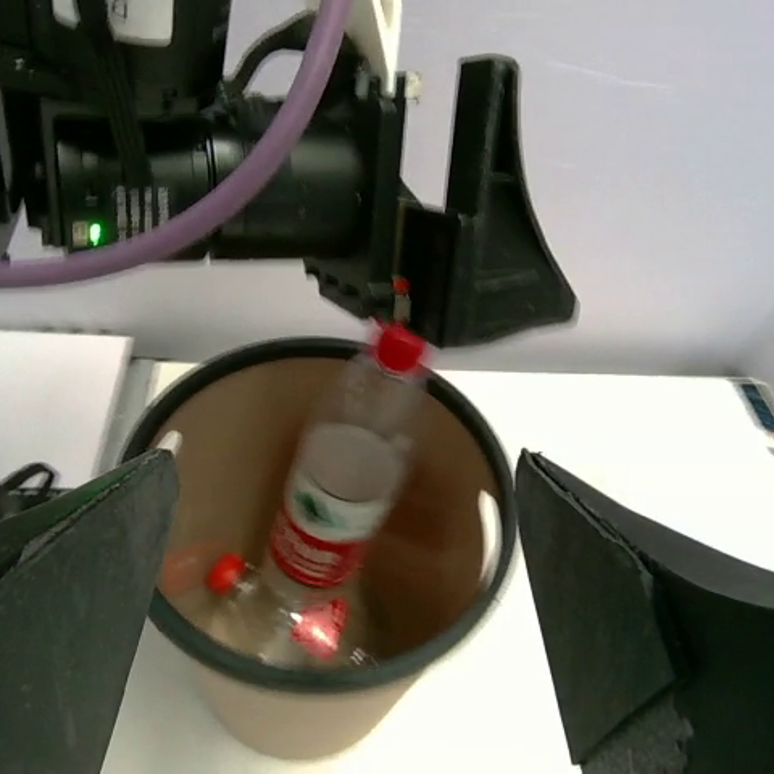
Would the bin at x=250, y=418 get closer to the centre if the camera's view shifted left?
yes
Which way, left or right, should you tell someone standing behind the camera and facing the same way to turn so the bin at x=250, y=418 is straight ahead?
left
